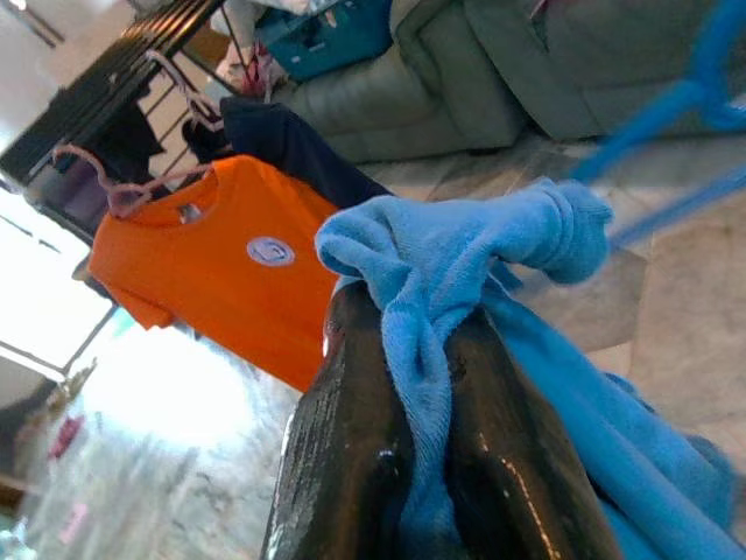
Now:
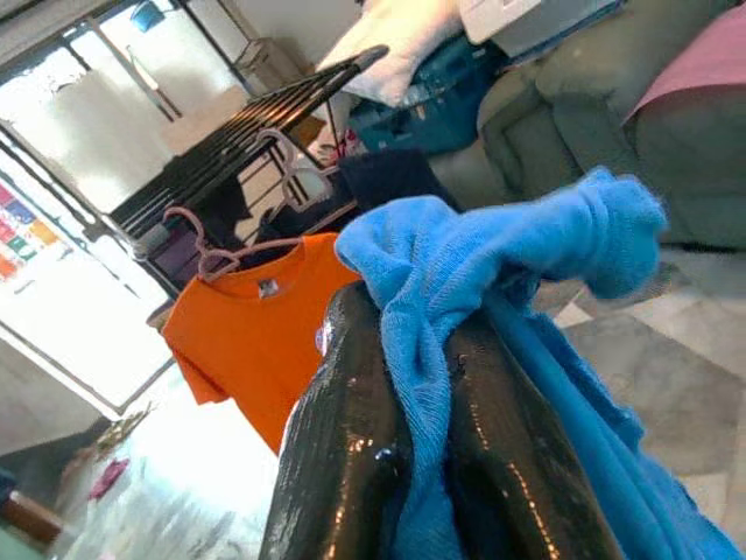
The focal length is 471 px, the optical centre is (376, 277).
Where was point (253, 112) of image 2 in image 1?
[141, 29]
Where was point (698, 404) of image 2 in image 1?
[610, 285]
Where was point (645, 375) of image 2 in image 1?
hidden
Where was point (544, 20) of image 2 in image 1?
out of view
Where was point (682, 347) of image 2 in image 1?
hidden
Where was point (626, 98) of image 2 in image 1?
out of view
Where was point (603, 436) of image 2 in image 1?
on the gripper
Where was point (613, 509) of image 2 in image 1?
on the gripper
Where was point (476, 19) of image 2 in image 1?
out of view
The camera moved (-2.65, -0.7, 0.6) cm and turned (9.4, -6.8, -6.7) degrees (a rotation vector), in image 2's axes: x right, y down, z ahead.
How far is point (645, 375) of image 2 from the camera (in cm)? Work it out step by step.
Same point in image 1: hidden, so can't triangulate
Depth ≈ 91.8 cm
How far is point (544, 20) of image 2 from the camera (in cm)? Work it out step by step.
Same point in image 1: out of view, so can't triangulate
Depth ≈ 110.2 cm
